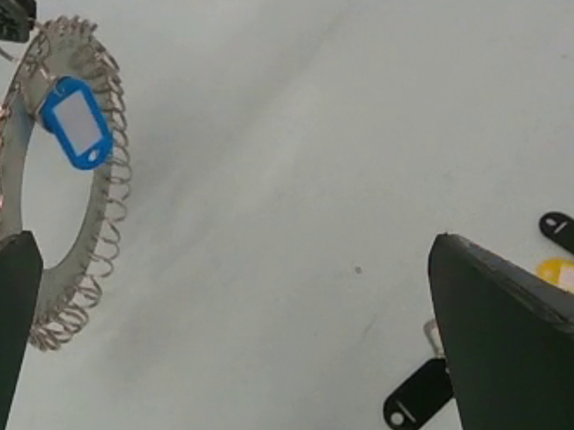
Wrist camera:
Operator: Someone directly in front of the camera, looking back at it, wants to face the black tag at [560, 229]. Should they turn left or right? Answer in JSON.
Robot: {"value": "left"}
Operator: If a banner gradually covered the image from the top down, which of the black tag at [560, 229] or the blue tag at [75, 117] would be hidden first? Answer in JSON.
Robot: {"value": "the blue tag"}
Operator: From the camera's view, which of the two is not the rightmost: the blue tag at [75, 117] or the black tag at [560, 229]? Answer in JSON.
Robot: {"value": "the blue tag"}
